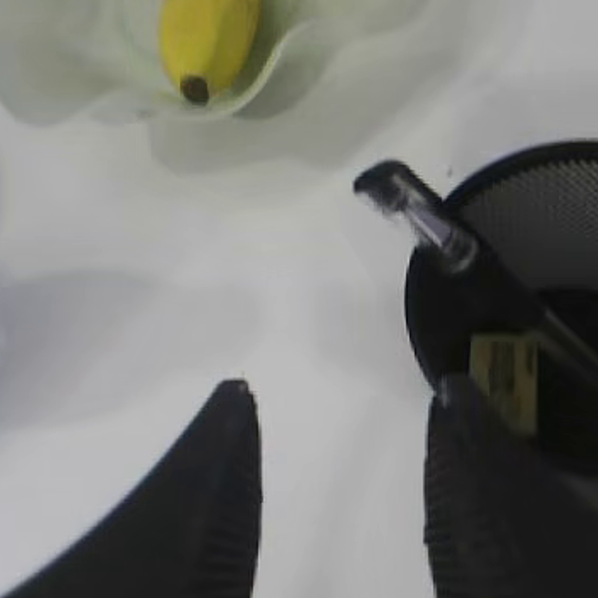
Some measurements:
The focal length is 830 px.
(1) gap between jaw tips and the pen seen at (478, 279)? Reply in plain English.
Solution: Distance from the fingertips to the pen seen at (478, 279): 3.7 in.
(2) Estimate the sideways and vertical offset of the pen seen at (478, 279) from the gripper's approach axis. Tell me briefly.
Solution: Go 1.4 in to the right and 1.0 in down.
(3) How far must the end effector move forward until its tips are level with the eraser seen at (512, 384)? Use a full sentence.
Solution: Along the gripper's pointing direction, the eraser seen at (512, 384) lies ahead of the fingertips by 4.4 in.
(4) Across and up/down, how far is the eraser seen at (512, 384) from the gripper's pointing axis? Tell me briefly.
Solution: Go 2.2 in to the right and 3.0 in down.
